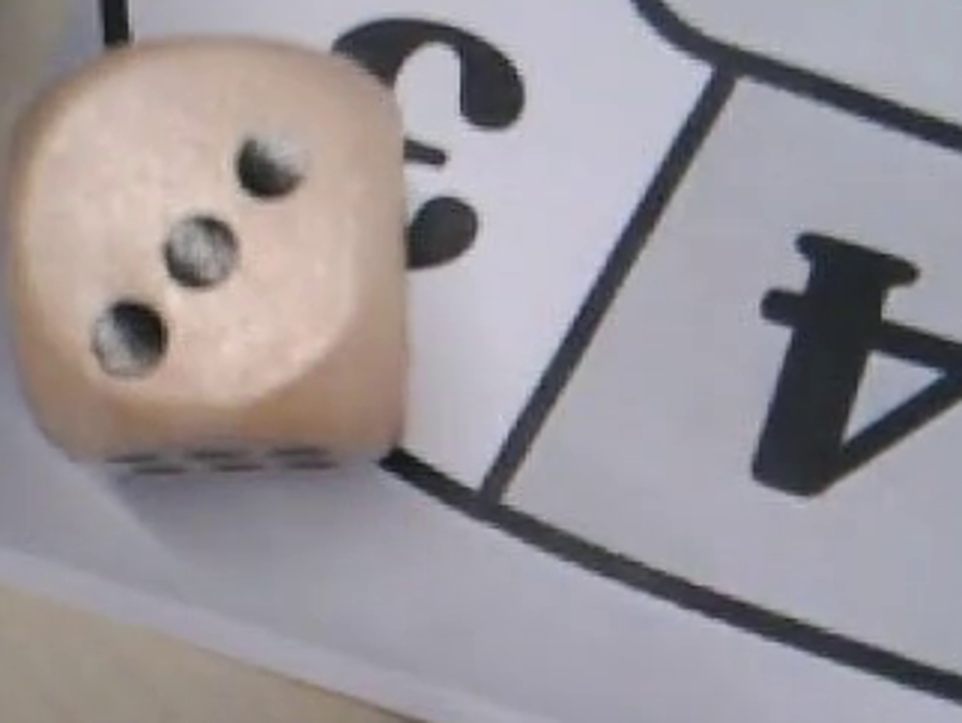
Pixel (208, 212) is 1.2 inches above the table.
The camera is 5.2 inches above the table.
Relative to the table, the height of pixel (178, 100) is 1.2 inches.
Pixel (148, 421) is 1.1 inches above the table.
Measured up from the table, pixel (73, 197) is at 1.2 inches.
